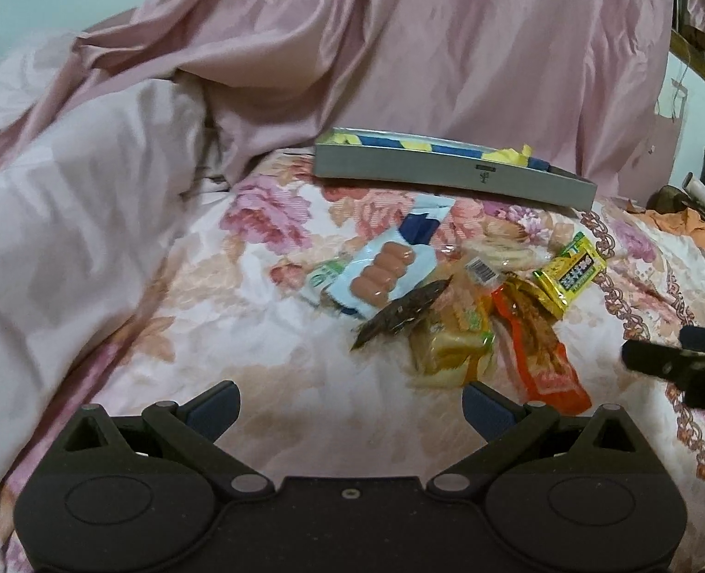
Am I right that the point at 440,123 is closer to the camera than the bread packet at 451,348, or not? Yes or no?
No

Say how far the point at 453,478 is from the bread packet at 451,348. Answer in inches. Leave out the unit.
7

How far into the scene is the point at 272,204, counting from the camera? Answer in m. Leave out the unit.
0.37

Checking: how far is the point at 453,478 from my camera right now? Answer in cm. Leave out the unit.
6

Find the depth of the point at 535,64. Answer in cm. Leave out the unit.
51

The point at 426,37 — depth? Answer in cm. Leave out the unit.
52

